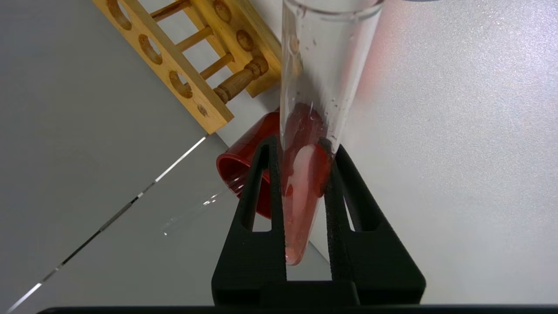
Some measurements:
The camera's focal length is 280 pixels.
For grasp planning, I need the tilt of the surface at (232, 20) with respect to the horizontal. Around 7 degrees.
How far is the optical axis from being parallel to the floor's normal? Around 61 degrees.
